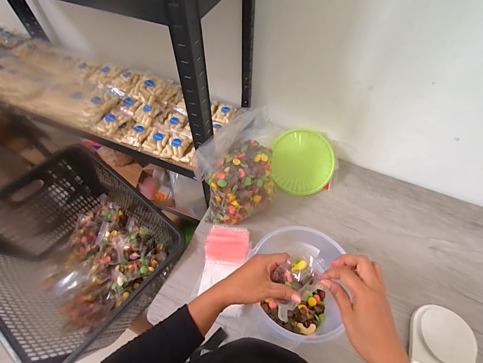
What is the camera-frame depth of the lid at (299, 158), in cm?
83.4
